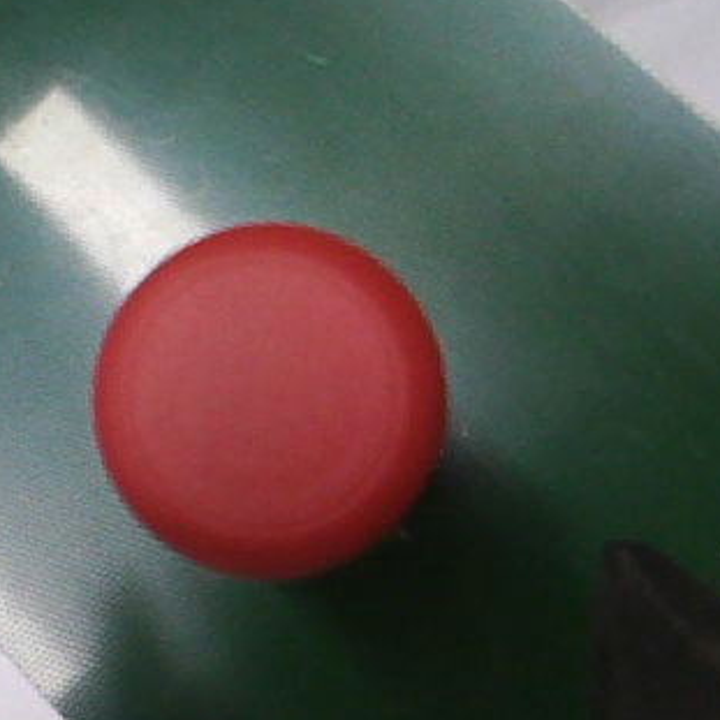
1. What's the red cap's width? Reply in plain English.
I'd estimate 3.8 cm.
